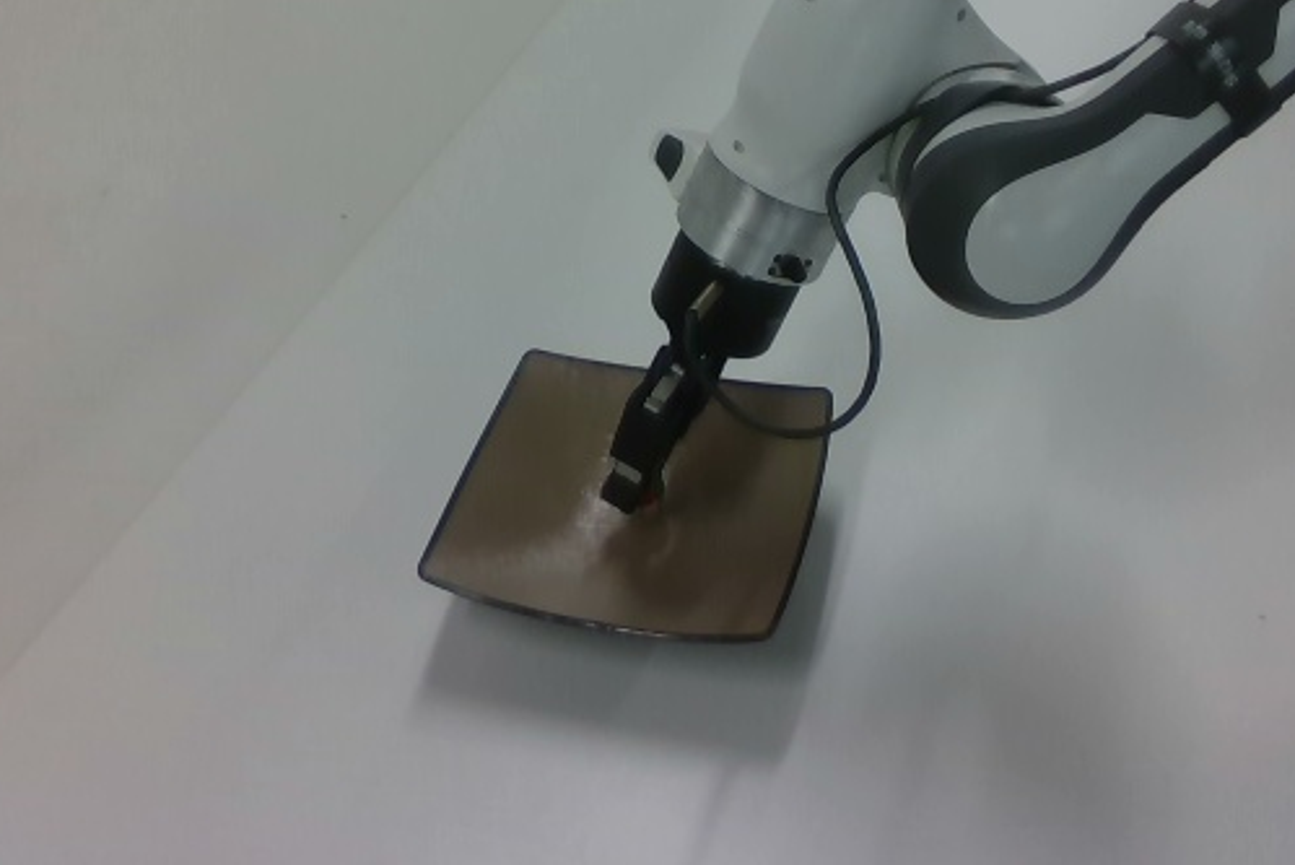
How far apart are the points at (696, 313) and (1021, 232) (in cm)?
19.6
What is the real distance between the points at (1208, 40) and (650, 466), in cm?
36.6
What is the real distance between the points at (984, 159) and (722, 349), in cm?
19.6
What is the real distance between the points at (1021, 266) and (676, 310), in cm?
20.3
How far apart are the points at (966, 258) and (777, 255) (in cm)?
11.9
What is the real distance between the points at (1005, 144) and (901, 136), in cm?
9.0
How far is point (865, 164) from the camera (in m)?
0.817
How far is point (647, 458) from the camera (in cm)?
86.9
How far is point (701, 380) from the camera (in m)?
0.882
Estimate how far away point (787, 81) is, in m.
0.783
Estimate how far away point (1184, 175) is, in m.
0.729
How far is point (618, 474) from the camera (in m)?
0.910
